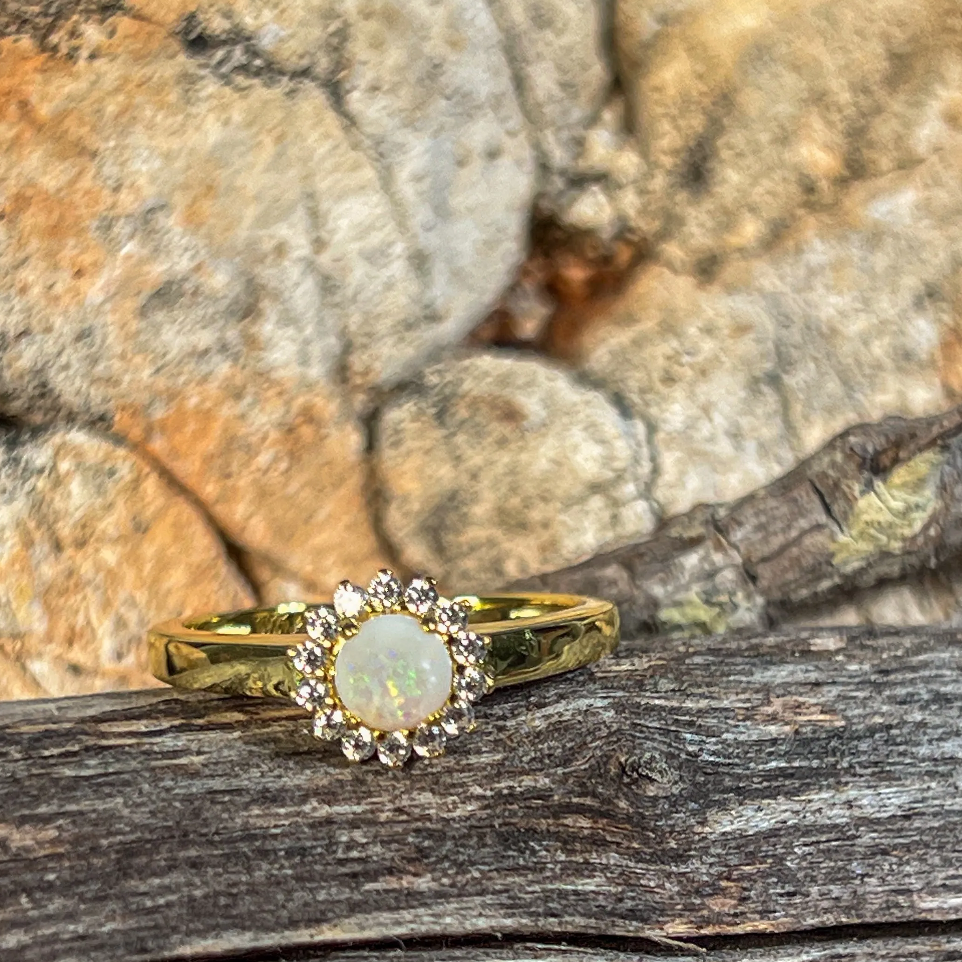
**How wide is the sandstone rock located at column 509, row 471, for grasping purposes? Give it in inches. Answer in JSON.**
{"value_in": 0.6}

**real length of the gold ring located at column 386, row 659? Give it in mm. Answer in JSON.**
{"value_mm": 20}

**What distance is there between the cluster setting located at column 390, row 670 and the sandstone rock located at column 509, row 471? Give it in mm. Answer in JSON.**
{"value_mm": 30}

